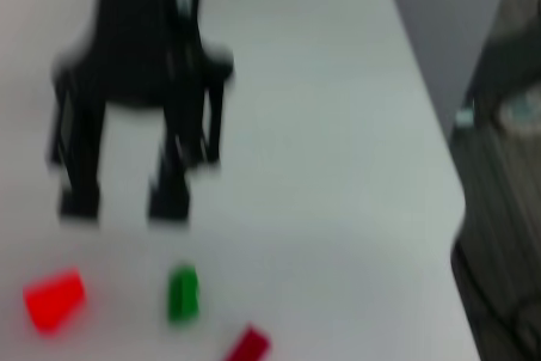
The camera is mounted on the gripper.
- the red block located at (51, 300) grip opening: 3.2 cm.
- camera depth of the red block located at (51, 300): 39.7 cm.
